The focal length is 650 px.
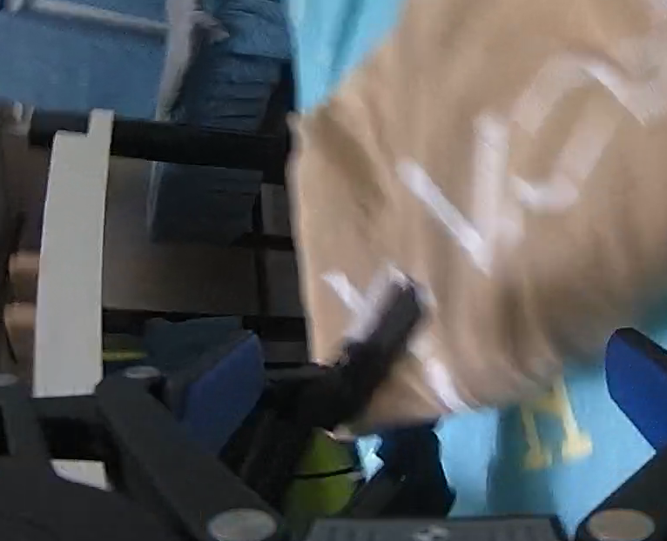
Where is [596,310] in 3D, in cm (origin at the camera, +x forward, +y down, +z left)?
(18.3, 1.3, -7.8)

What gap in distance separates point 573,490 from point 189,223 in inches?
59.22

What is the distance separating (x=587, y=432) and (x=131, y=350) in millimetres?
1514

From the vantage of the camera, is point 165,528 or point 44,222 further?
point 44,222

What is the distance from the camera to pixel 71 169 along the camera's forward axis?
2.850ft

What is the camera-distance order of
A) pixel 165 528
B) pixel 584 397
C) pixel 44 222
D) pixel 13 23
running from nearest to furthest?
1. pixel 165 528
2. pixel 584 397
3. pixel 44 222
4. pixel 13 23

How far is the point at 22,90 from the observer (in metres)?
1.672

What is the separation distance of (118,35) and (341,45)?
1.295m

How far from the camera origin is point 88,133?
90.2 centimetres

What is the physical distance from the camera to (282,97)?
4.549ft

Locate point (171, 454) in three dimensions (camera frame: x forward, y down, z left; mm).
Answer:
(76, 23, 20)

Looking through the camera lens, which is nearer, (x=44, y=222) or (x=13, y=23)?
(x=44, y=222)

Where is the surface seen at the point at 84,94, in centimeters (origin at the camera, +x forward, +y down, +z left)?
(168.5, -47.0, 71.7)

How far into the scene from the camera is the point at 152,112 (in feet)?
5.670

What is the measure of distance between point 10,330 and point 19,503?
2.762 feet

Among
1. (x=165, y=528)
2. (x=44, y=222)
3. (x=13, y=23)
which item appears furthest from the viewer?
(x=13, y=23)

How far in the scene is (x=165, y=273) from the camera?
184.3 cm

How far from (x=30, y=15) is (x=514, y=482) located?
165.9 cm

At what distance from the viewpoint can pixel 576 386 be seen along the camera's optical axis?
236 mm

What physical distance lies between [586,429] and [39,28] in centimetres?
167.3

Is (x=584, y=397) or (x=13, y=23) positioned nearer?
(x=584, y=397)

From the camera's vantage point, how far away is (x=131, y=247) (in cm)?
183.0

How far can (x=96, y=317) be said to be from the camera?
0.793 meters
